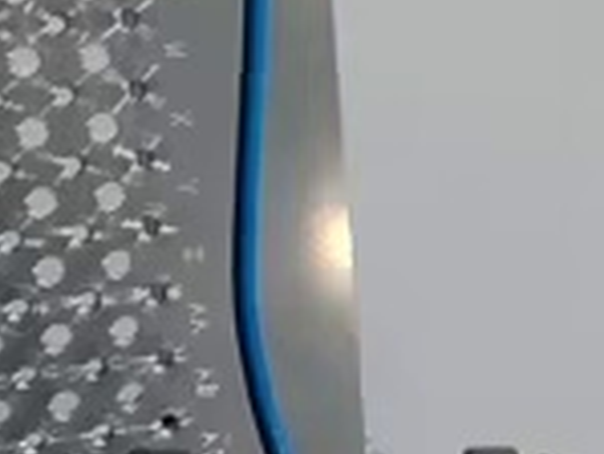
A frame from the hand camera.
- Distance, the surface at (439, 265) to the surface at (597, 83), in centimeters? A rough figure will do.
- approx 20 centimeters
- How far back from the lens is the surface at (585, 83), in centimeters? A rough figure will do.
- Estimated at 89 centimeters.
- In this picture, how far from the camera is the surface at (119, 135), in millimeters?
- It's about 362 millimeters away.
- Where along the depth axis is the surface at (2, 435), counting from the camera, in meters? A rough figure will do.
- Approximately 0.36 meters.
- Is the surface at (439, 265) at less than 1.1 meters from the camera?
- yes
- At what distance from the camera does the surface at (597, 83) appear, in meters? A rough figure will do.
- Estimated at 0.90 meters.
